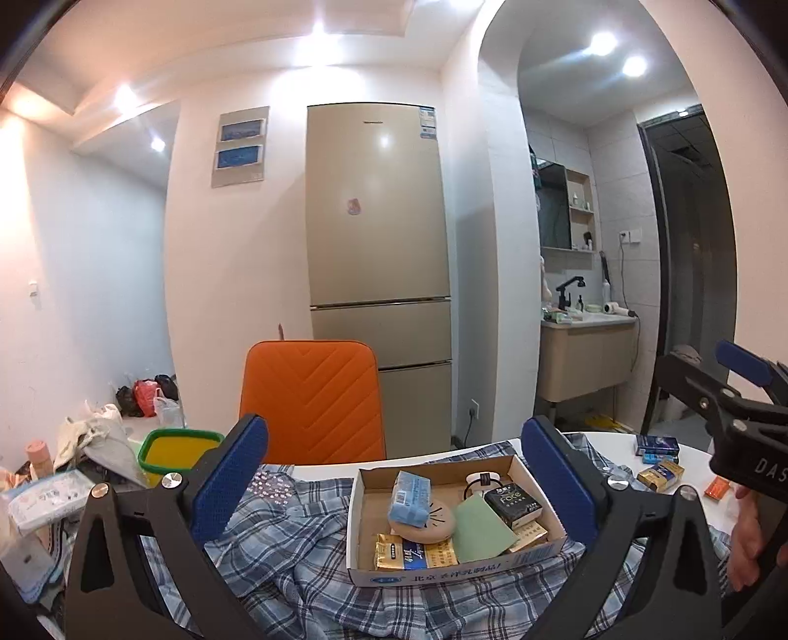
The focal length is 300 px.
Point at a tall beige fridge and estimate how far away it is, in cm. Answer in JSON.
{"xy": [376, 216], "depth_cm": 103.4}
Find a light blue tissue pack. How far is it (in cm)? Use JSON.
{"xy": [409, 507], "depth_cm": 27.9}
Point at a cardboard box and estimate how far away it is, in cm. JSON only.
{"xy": [368, 518], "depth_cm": 34.3}
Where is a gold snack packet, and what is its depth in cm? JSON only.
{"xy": [395, 554], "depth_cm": 25.1}
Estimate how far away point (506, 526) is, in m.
0.275
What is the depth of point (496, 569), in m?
0.230
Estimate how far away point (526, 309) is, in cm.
127.5
